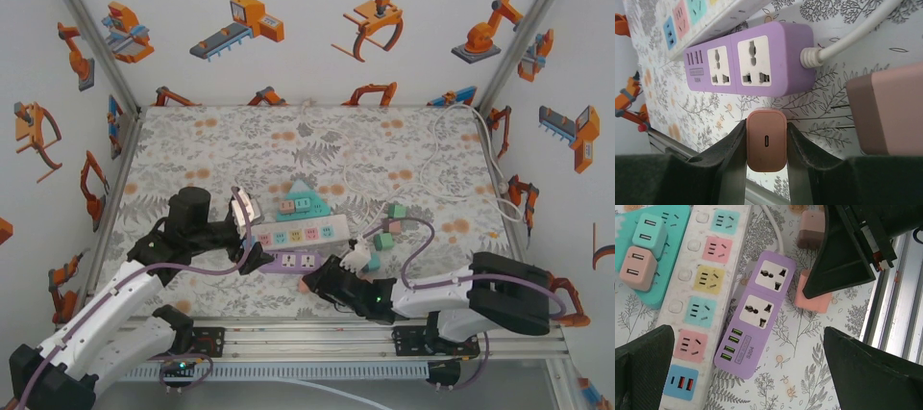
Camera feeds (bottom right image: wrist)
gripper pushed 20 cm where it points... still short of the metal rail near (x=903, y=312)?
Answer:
Nope.
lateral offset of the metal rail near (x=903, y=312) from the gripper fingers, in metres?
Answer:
0.209 m to the right, roughly.
